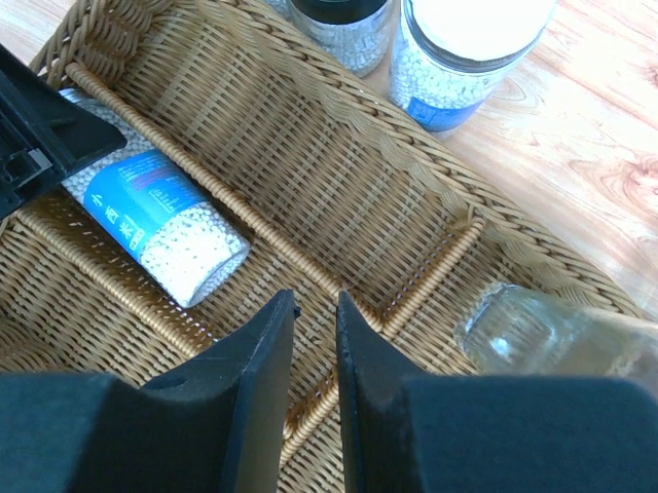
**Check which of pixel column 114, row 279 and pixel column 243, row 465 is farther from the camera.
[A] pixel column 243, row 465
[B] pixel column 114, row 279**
B

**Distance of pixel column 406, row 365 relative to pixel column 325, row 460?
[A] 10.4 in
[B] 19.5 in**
A

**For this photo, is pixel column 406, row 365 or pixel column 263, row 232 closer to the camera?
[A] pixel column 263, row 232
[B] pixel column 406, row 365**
B

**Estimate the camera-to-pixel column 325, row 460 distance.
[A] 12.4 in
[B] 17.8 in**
A

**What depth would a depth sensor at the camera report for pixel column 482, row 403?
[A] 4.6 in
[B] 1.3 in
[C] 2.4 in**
B

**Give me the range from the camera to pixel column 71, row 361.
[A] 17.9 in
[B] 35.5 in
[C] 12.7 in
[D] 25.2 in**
C

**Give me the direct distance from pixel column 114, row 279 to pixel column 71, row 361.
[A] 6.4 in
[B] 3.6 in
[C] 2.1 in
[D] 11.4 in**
B

